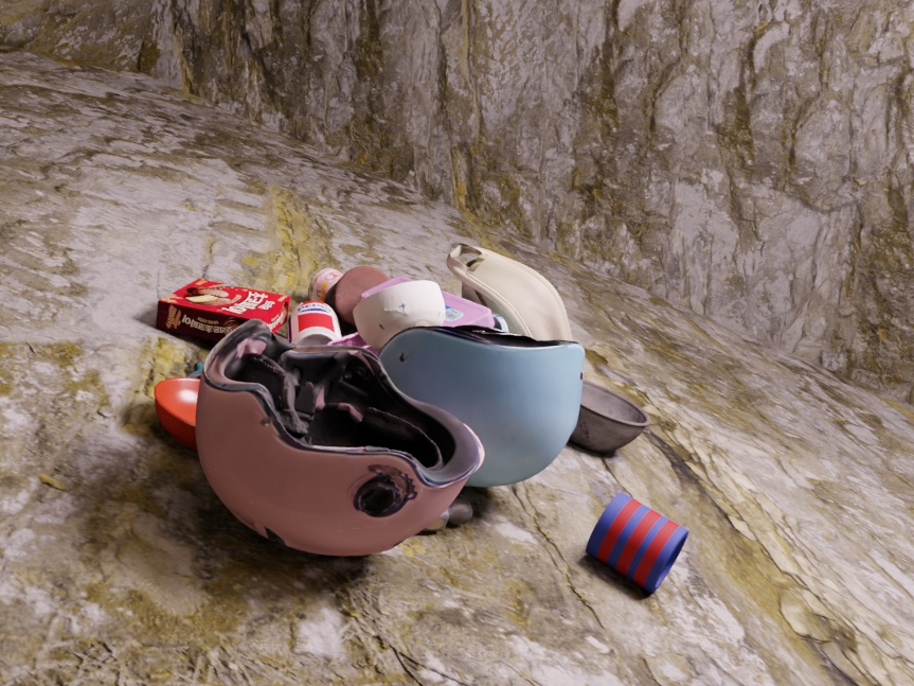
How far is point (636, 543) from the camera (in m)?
0.989
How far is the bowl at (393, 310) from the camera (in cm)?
110.0
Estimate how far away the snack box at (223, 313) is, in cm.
126.7
